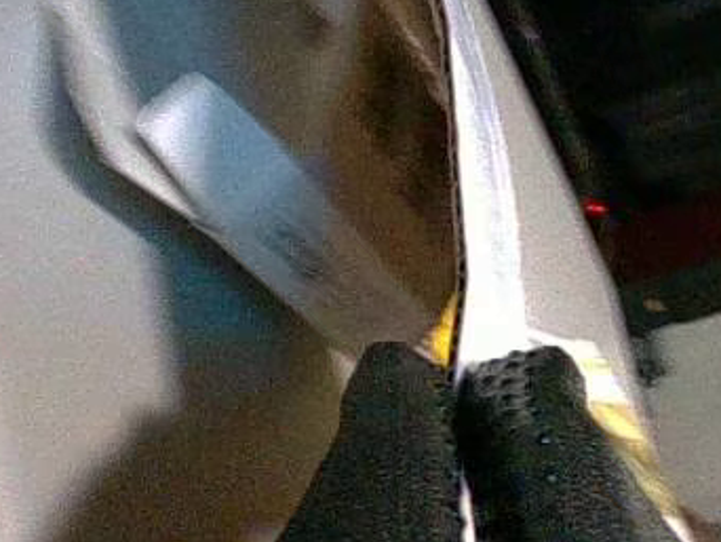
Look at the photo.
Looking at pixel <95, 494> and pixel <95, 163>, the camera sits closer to pixel <95, 494>.
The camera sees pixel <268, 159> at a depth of 14.9 cm.
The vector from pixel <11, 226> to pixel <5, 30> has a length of 2.9 cm.
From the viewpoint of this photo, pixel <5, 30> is 11.8 cm away.
